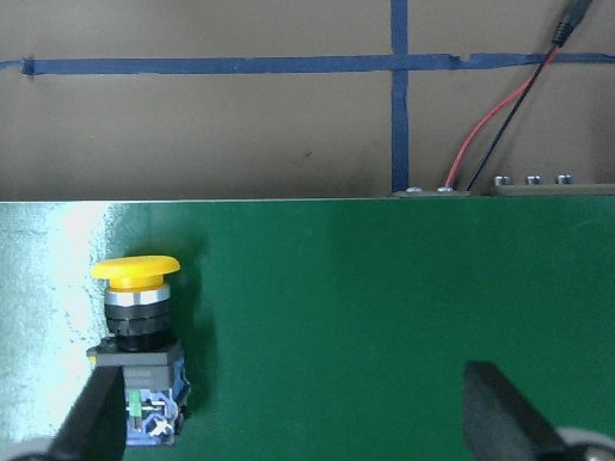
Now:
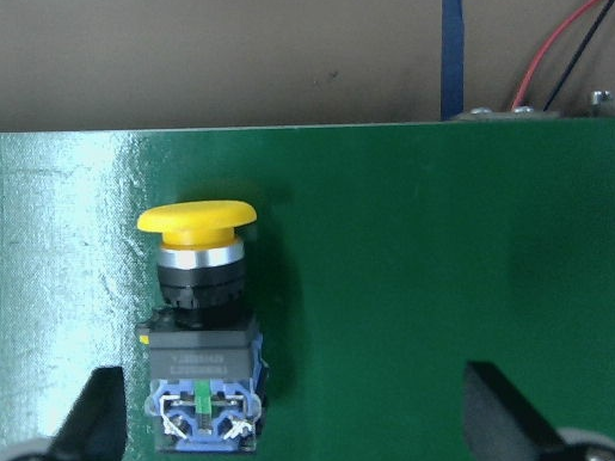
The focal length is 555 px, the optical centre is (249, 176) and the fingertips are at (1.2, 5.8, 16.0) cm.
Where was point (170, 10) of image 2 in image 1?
[175, 101]
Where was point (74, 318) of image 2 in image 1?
[42, 346]
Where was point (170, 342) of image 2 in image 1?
[111, 361]
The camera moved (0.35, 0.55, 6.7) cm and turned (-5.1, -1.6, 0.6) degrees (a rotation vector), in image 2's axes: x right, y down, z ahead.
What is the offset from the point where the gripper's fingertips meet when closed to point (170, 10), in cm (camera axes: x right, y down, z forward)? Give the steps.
Match in image 1: (175, 101)
Lens distortion: small
Corrected for the turn = (175, 101) rotated by (5.1, 1.6, -0.6) degrees = (189, 51)
Parallax in y = 51 - 10 = 41 px
Pixels from centre = 51 - 176 = -125 px
Depth = (focal length * move down - pixels from centre * move ahead) / parallax = (555 * 0.55 - (-125) * 6.7) / 41 = (305.25 - (-837.5)) / 41 = 1142.75 / 41 = 27.9 cm
Right of the camera = (x - centre x) * depth / focal length = (170 - 249) * 27.9 / 555 = -4.0 cm
Down from the camera = (y - centre y) * depth / focal length = (10 - 176) * 27.9 / 555 = -8.3 cm
Offset = (right, down, depth) - fingertips = (-4.0, -8.3, 27.9) - (1.2, 5.8, 16.0) = (-5.2, -14.1, 11.9) cm
Between the fingers? no
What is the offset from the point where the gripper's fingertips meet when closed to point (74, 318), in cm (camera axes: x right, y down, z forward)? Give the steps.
Match in image 1: (42, 346)
Lens distortion: small
Corrected for the turn = (42, 346) rotated by (5.1, 1.6, -0.6) degrees = (65, 294)
Parallax in y = 294 - 318 = -24 px
Pixels from centre = 294 - 176 = 118 px
Depth = (focal length * move down - pixels from centre * move ahead) / parallax = (555 * 0.55 - 118 * 6.7) / (-24) = (305.25 - 790.6) / (-24) = -485.35 / (-24) = 20.2 cm
Right of the camera = (x - centre x) * depth / focal length = (74 - 249) * 20.2 / 555 = -6.4 cm
Down from the camera = (y - centre y) * depth / focal length = (318 - 176) * 20.2 / 555 = 5.2 cm
Offset = (right, down, depth) - fingertips = (-6.4, 5.2, 20.2) - (1.2, 5.8, 16.0) = (-7.6, -0.6, 4.2) cm
Between the fingers? no
